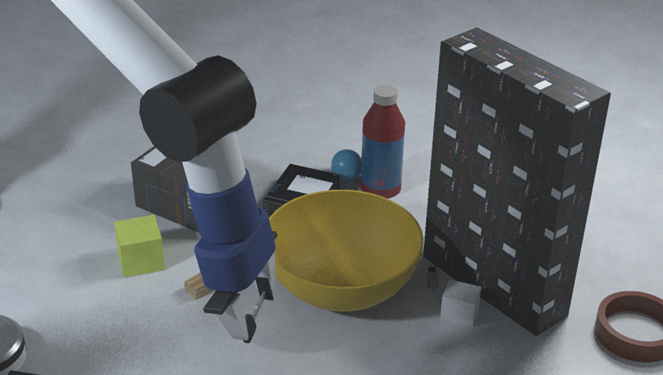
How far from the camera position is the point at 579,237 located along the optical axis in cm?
114.0

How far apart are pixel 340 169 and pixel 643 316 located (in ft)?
1.412

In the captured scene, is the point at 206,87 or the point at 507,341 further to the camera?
the point at 507,341

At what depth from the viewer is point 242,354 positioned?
1154mm

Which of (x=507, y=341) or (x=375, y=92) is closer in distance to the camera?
(x=507, y=341)

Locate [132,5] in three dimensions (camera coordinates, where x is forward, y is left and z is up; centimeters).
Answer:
(91.0, 17.2, 15.7)

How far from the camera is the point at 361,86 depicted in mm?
1640

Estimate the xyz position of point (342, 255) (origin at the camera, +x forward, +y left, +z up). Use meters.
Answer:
(1.286, -0.013, -0.083)

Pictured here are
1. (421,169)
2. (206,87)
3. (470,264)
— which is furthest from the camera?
(421,169)

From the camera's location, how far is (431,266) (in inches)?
49.88

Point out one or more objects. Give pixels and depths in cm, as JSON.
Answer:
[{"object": "key", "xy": [251, 319], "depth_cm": 100.8}, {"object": "bowl", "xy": [345, 248], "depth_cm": 129.0}]

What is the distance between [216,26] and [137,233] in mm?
642

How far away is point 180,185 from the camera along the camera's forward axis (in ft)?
4.274

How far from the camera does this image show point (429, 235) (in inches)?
49.97

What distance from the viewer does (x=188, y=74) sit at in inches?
34.63

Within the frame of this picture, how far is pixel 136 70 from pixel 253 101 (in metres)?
0.102

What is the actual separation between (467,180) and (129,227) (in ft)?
1.327

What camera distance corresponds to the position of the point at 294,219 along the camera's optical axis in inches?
50.12
